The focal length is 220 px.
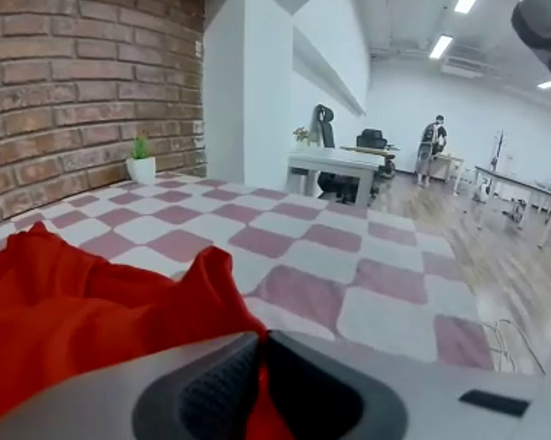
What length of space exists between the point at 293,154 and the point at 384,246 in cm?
103.9

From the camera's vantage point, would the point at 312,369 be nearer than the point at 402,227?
Yes

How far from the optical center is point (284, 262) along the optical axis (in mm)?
258

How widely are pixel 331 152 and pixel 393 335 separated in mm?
1429

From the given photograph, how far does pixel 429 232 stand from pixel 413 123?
5.803 m

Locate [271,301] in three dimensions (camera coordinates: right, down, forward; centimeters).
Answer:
(-0.3, 7.7, 19.8)

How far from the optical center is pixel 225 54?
0.684 meters

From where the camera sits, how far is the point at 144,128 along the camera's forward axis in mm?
597

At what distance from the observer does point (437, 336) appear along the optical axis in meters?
0.161

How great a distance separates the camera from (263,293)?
0.681 feet

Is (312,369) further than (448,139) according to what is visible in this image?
No

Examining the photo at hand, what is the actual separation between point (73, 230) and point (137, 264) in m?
0.185

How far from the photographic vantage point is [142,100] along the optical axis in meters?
0.565

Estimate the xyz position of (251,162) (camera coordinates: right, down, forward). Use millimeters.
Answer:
(-94, -230, 861)

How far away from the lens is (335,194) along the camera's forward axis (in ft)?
7.852

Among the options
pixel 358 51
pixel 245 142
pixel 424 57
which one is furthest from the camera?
pixel 424 57

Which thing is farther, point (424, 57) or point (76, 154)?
point (424, 57)

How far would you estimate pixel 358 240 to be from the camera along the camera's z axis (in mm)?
319

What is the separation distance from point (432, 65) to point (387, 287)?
6.443 metres

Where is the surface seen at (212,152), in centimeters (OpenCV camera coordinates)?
(-25.6, -27.9, 85.9)

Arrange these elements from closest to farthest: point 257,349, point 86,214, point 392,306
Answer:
point 257,349
point 392,306
point 86,214

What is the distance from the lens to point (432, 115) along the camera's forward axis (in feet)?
14.472

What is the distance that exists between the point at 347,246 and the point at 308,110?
6.239 feet
